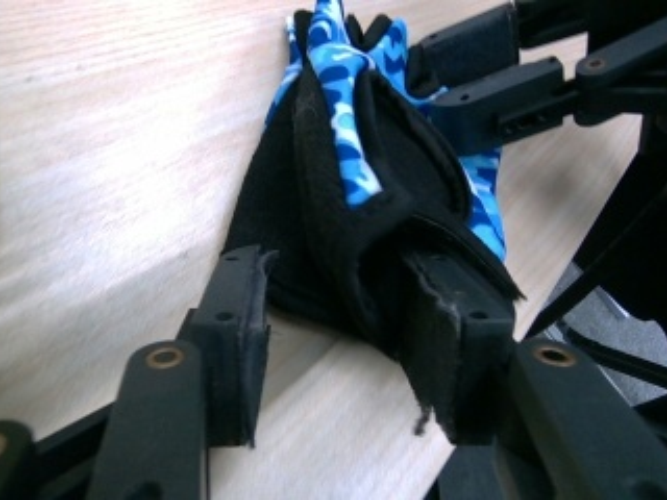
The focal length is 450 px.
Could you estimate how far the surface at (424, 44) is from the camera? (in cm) Along the camera's viewing axis, the surface at (424, 44) is 17.0 centimeters out.
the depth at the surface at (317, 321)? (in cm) The depth of the surface at (317, 321) is 11.7 centimeters.
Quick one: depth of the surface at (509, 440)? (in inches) The range from the camera to the surface at (509, 440) is 2.7 inches.
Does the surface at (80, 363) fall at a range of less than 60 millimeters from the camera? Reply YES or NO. NO.
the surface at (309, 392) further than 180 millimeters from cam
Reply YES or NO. NO.
